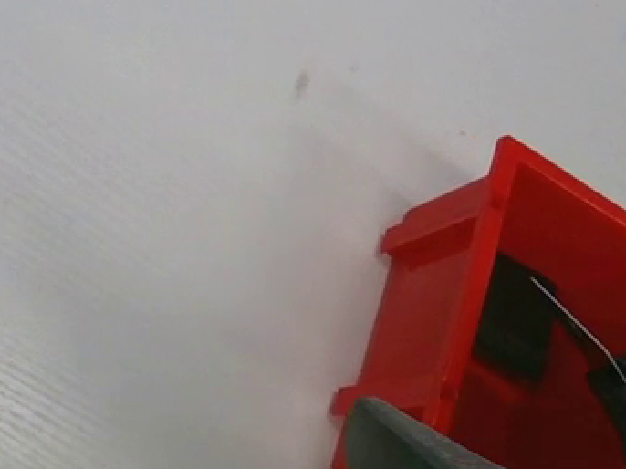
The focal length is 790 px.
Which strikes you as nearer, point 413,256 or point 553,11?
point 413,256

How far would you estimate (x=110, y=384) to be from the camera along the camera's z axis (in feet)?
1.086

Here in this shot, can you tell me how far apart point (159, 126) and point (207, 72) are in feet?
0.135

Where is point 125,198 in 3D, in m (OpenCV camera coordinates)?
(-0.086, -0.017, 0.358)

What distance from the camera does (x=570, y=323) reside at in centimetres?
43.2

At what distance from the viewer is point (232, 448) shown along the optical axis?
354 millimetres

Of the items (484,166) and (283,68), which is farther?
(484,166)

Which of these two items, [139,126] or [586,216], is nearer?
[139,126]

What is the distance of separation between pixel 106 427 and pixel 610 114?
0.380 m

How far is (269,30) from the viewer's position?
0.426m

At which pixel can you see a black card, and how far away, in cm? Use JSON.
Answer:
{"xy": [511, 323], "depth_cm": 43.8}

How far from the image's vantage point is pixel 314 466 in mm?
374

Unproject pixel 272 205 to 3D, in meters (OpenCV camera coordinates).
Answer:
(-0.021, -0.014, 0.399)

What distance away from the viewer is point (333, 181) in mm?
423

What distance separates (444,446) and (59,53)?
301mm

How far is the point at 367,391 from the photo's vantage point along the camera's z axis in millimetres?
375

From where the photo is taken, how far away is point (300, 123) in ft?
1.381

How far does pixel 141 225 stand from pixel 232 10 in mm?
129
